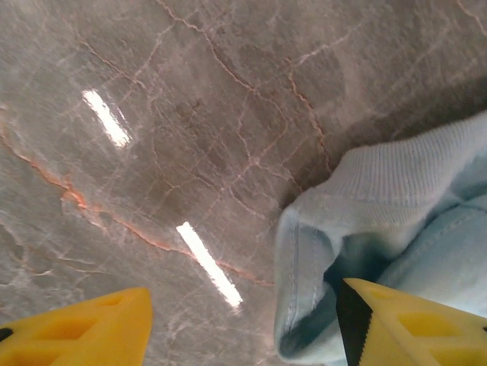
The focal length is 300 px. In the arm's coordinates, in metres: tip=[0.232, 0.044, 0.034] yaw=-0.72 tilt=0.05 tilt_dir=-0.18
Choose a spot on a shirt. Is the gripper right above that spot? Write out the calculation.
Shirt: at (396, 213)
Going straight down, the gripper lands at: (241, 245)
Error right in the image ≈ 0.046 m
Error up in the image ≈ 0.024 m
Image right, in the arm's axes = (cos(yaw), sin(yaw)) = (cos(-0.72), sin(-0.72)) = (0.752, -0.659)
Image up, in the arm's axes = (-sin(yaw), cos(yaw)) = (0.659, 0.752)
Move = error right · image right + error up · image up = 0.046 · (0.752, -0.659) + 0.024 · (0.659, 0.752) = (0.050, -0.012) m
New position = tip + move = (0.232, 0.044) + (0.050, -0.012) = (0.282, 0.032) m
Length of the move = √(0.050² + (-0.012)²) = 0.051 m
Lined up (within 0.02 m)? 0.051 ≥ 0.02, so no
